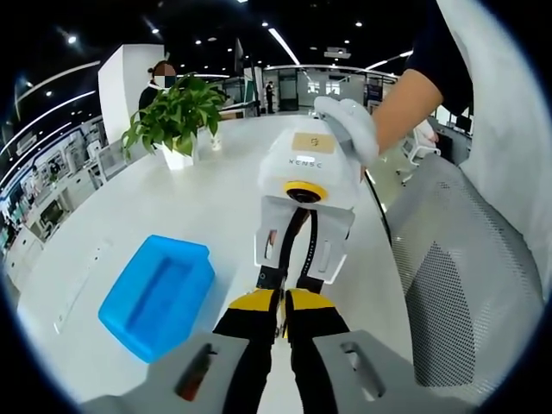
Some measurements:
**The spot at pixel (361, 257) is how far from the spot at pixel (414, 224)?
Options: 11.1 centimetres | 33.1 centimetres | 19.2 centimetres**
11.1 centimetres

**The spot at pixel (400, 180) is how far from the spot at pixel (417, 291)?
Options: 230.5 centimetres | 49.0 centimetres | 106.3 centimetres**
230.5 centimetres

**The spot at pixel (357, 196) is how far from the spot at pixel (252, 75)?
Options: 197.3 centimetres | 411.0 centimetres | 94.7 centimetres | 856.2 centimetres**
197.3 centimetres

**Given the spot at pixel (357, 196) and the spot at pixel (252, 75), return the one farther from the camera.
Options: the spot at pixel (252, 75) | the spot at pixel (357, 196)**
the spot at pixel (252, 75)

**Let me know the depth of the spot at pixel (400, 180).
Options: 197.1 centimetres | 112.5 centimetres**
197.1 centimetres

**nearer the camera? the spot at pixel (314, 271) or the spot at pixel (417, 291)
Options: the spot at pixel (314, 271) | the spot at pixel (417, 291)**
the spot at pixel (314, 271)

